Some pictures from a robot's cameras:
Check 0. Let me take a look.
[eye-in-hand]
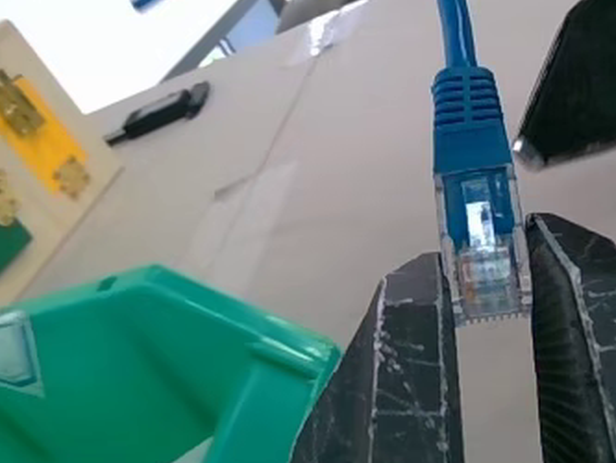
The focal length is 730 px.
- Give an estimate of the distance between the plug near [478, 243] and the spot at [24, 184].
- 47 centimeters
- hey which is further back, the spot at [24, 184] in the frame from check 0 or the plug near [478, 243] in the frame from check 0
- The spot at [24, 184] in the frame from check 0
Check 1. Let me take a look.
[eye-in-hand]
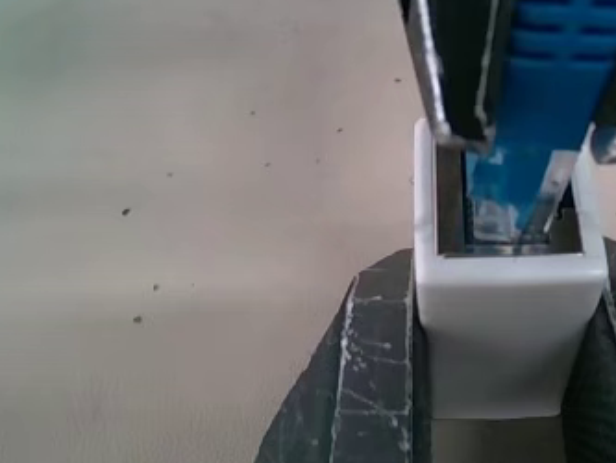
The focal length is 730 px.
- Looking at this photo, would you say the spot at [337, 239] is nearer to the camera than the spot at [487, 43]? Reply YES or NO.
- NO
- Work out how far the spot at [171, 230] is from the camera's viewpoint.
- 11 centimeters
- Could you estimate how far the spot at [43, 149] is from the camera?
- 13 centimeters
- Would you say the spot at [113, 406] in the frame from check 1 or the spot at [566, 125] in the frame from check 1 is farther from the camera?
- The spot at [113, 406] in the frame from check 1
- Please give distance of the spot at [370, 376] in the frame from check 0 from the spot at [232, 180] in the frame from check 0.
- 41 centimeters
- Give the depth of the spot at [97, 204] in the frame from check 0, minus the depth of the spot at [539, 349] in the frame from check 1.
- 49 centimeters
